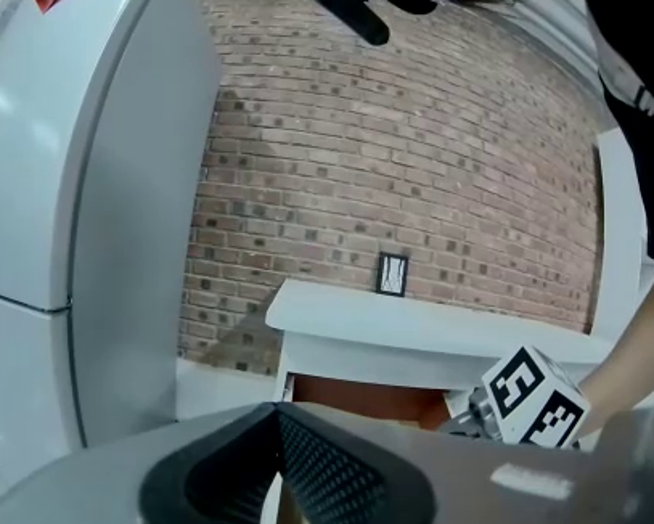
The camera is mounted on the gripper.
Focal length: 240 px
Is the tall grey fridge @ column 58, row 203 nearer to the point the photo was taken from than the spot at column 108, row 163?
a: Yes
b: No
a
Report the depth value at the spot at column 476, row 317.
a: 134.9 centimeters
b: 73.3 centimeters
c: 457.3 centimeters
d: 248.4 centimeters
b
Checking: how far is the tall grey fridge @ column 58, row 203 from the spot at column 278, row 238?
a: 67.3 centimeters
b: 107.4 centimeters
a
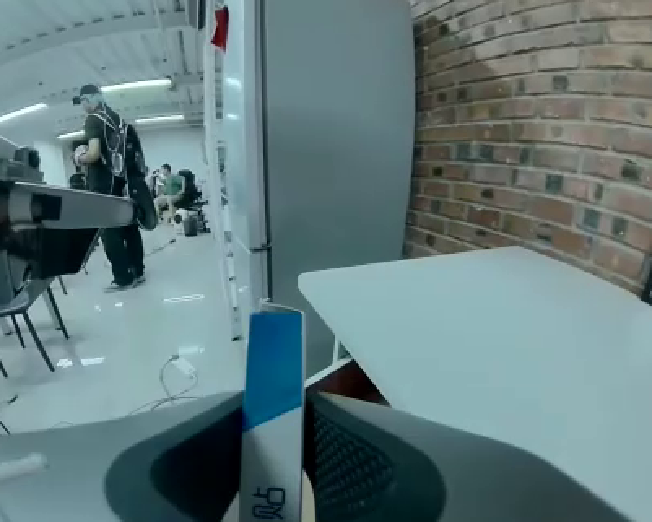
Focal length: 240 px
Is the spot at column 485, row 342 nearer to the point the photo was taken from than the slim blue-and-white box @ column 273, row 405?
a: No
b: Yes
a
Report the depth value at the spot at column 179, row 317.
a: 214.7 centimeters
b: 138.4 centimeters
b
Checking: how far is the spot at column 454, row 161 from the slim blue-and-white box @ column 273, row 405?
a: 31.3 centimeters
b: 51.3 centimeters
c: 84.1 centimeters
c
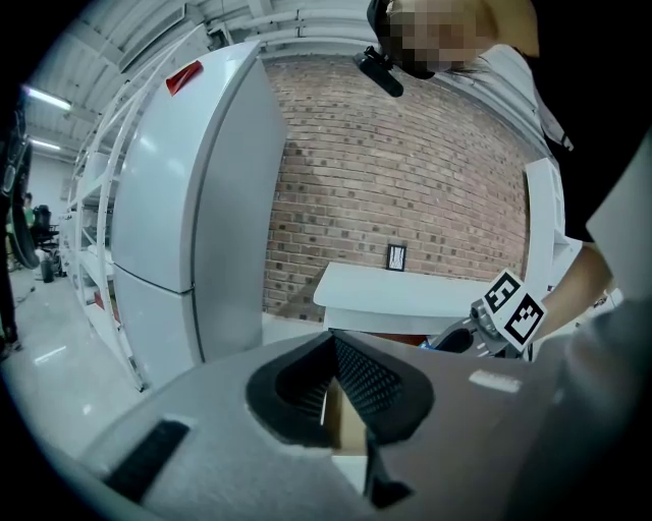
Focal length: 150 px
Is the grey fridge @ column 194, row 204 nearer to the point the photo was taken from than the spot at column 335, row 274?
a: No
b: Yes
b
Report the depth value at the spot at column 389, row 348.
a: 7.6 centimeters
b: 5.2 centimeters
a
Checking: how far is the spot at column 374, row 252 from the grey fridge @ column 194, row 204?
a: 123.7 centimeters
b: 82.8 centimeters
b
